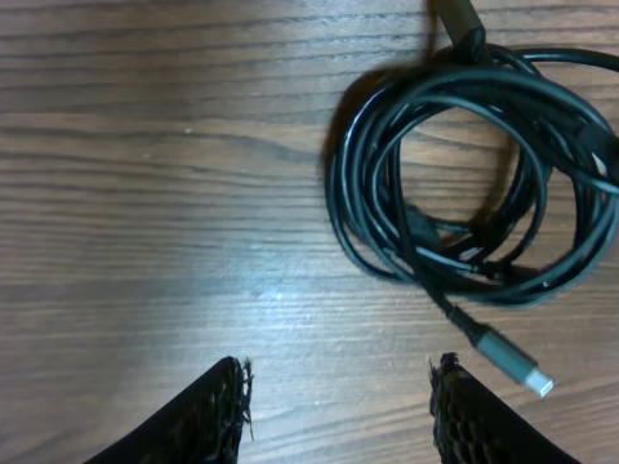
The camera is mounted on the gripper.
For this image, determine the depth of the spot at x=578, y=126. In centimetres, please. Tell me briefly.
I'd estimate 11.1 cm.
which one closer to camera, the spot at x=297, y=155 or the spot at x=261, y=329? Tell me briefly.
The nearer one is the spot at x=297, y=155.
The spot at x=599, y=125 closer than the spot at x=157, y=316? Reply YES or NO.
YES.
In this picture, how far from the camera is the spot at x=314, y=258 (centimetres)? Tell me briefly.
The spot at x=314, y=258 sits about 19.9 cm away.
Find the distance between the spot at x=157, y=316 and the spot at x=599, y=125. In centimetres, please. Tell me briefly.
It's about 19.3 cm.
